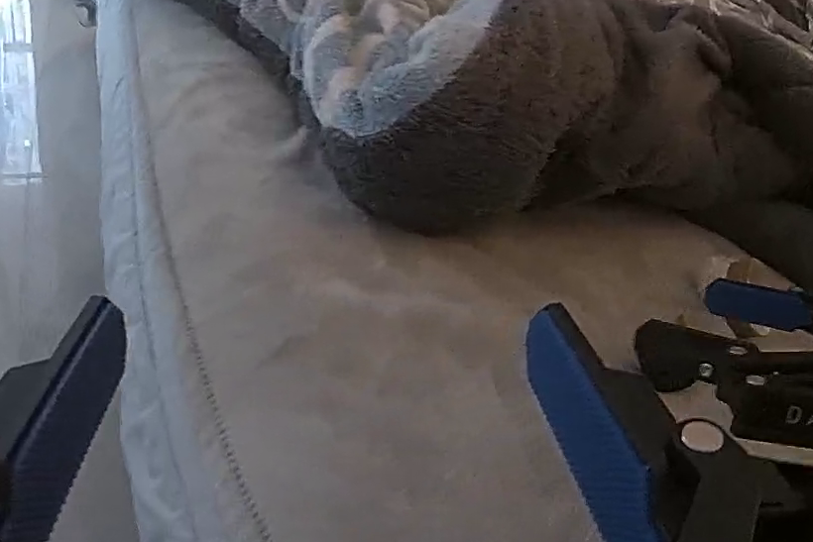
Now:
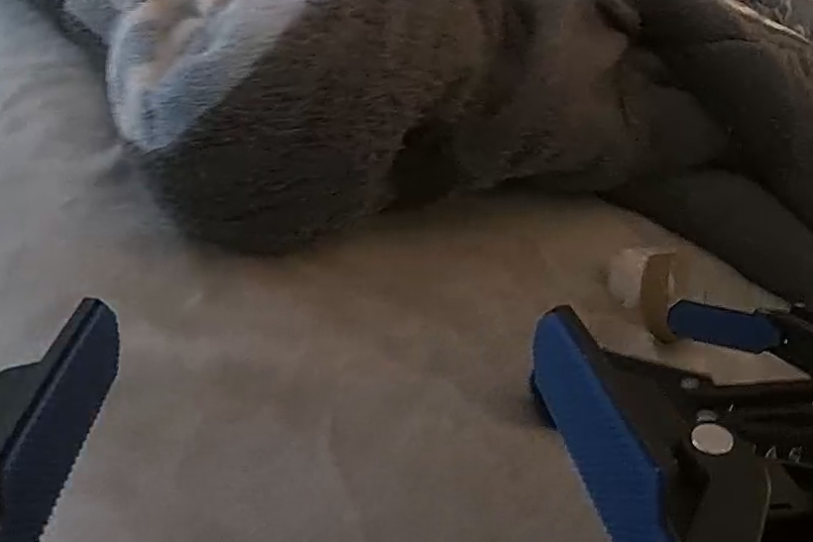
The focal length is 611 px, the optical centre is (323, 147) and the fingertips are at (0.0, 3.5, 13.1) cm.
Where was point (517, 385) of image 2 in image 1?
[627, 353]
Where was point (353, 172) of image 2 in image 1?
[518, 168]
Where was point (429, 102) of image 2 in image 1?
[575, 117]
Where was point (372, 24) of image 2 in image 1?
[538, 51]
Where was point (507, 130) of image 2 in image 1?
[627, 147]
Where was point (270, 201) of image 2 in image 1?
[456, 184]
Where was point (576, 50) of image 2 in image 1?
[680, 85]
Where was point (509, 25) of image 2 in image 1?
[626, 61]
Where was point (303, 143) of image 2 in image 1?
[487, 139]
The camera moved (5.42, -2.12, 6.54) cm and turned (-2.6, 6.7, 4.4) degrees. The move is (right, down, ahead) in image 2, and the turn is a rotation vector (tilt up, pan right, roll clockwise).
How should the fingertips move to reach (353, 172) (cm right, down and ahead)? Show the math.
In image 1: (518, 168)
Lens distortion: too large to triangulate
Depth ≈ 26.4 cm
Right of the camera = (x - centre x) · depth / focal length = (353 - 323) · 26.4 / 611 = 1.3 cm
Down from the camera = (y - centre y) · depth / focal length = (172 - 147) · 26.4 / 611 = 1.1 cm
Offset = (right, down, depth) - fingertips = (1.3, 1.1, 26.4) - (0.0, 3.5, 13.1) = (1.3, -2.4, 13.3) cm
Between the fingers? no
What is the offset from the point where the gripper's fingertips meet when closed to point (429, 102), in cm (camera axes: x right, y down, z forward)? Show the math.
In image 1: (575, 117)
Lens distortion: too large to triangulate
Depth ≈ 27.6 cm
Right of the camera = (x - centre x) · depth / focal length = (429 - 323) · 27.6 / 611 = 4.8 cm
Down from the camera = (y - centre y) · depth / focal length = (102 - 147) · 27.6 / 611 = -2.0 cm
Offset = (right, down, depth) - fingertips = (4.8, -2.0, 27.6) - (0.0, 3.5, 13.1) = (4.8, -5.5, 14.5) cm
Between the fingers? no
